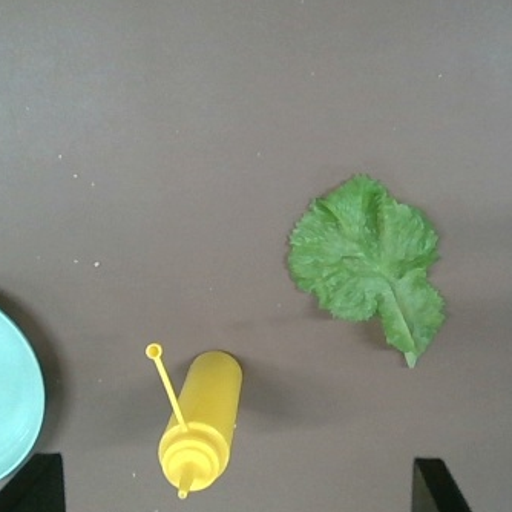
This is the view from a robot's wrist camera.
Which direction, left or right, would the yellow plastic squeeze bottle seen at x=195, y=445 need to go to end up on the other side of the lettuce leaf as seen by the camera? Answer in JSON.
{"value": "right"}
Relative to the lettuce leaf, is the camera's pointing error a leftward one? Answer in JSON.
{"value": "yes"}
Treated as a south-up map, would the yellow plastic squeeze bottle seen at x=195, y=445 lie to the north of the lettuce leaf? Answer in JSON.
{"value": "yes"}
